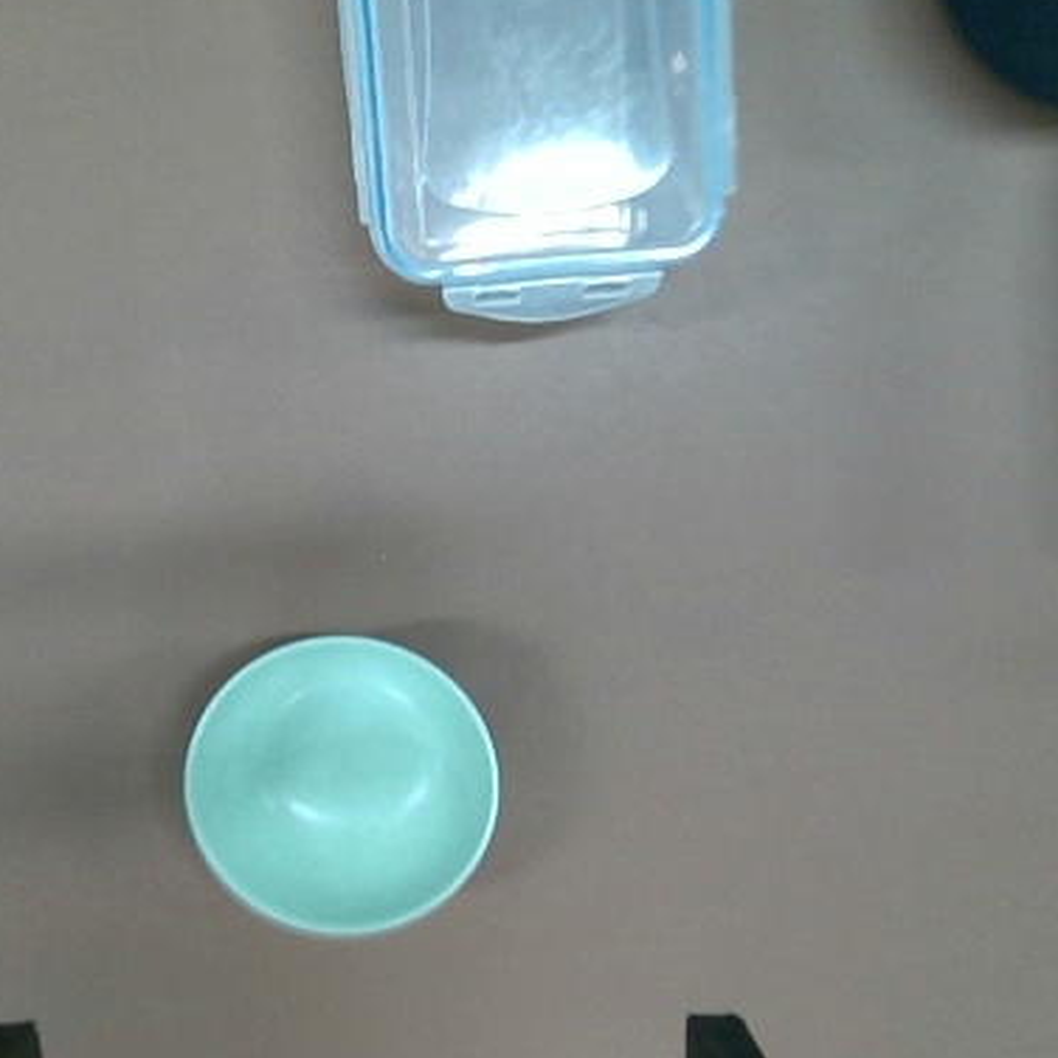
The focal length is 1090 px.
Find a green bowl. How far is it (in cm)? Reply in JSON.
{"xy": [339, 783], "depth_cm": 51.0}
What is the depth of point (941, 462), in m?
0.48
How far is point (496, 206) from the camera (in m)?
0.41
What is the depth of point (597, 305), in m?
0.42
